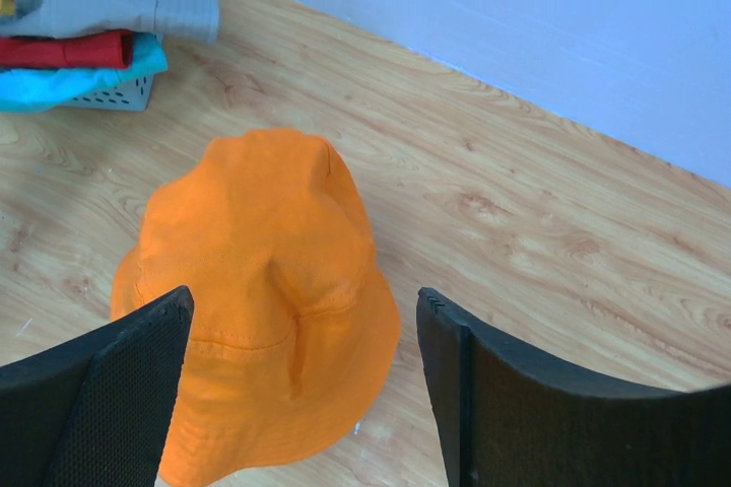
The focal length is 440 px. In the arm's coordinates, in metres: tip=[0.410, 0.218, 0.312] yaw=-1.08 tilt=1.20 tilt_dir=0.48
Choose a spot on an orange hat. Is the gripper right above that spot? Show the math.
Orange hat: at (256, 230)
Spot straight below the gripper: (309, 330)
Offset right in the image ~ -0.025 m
Offset up in the image ~ 0.042 m
Image right, in the arm's axes = (cos(yaw), sin(yaw)) = (cos(-1.08), sin(-1.08)) = (0.471, -0.882)
Image up, in the arm's axes = (-sin(yaw), cos(yaw)) = (0.882, 0.471)
Move = offset right * image right + offset up * image up = -0.025 * (0.471, -0.882) + 0.042 * (0.882, 0.471) = (0.025, 0.042) m
Goal = tip + move = (0.410, 0.218) + (0.025, 0.042) = (0.435, 0.260) m
Length of the move = sqrt(0.025**2 + 0.042**2) = 0.049 m
Lined up (within 0.02 m)? 0.049 >= 0.02, so no
